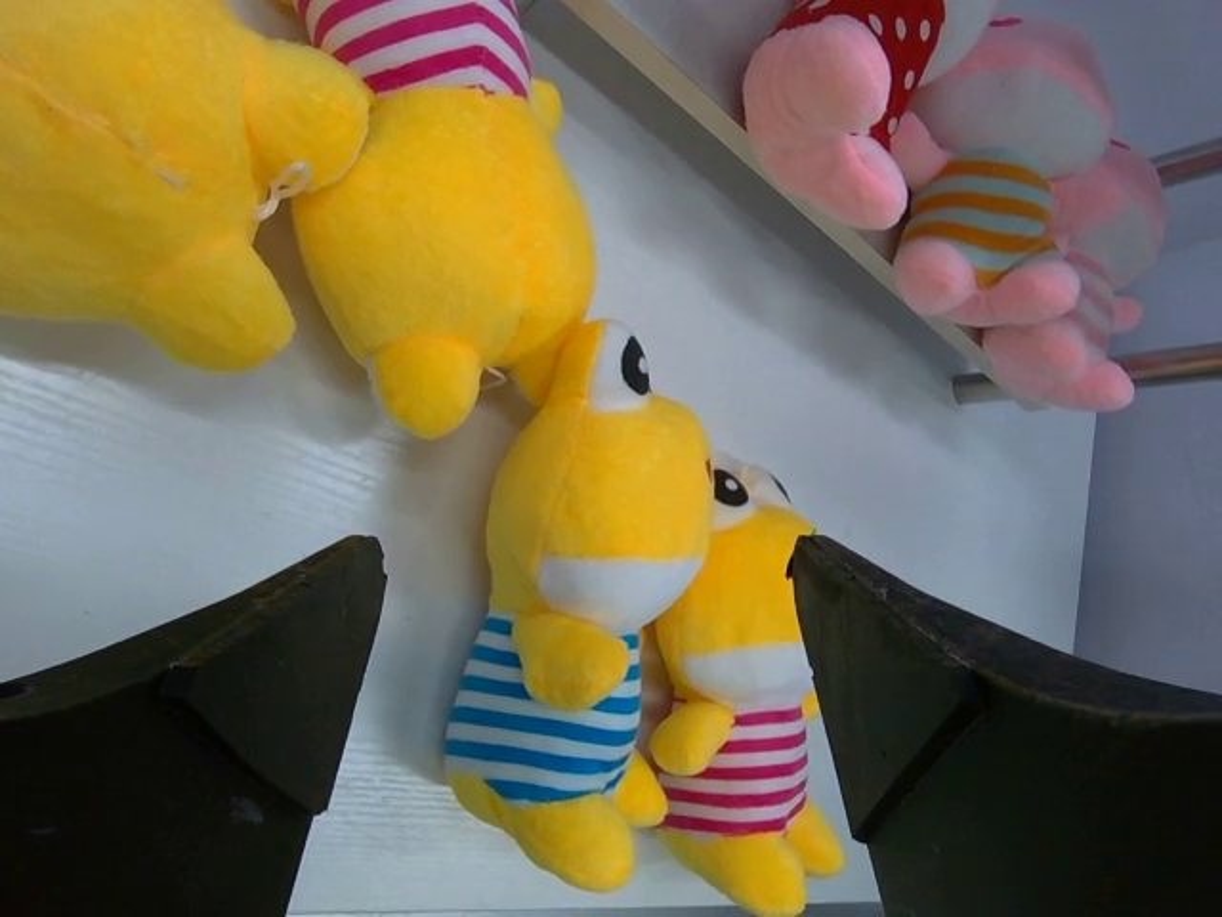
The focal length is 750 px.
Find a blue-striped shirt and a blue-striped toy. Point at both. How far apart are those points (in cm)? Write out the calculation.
Blue-striped shirt: pixel (537, 753), depth ~ 26.4 cm
Blue-striped toy: pixel (600, 514), depth ~ 25.8 cm
Offset across the image ~ 8.8 cm
Depth offset = 26.4 - 25.8 = 0.6 cm
Straight-line distance = sqrt(offset across the image**2 + depth offset**2) = sqrt(8.8**2 + 0.6**2) = 8.8 cm
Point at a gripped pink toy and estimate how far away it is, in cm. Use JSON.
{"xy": [1110, 211], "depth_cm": 43.7}
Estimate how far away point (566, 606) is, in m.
0.265
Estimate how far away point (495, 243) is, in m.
0.242
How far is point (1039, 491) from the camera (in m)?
0.694
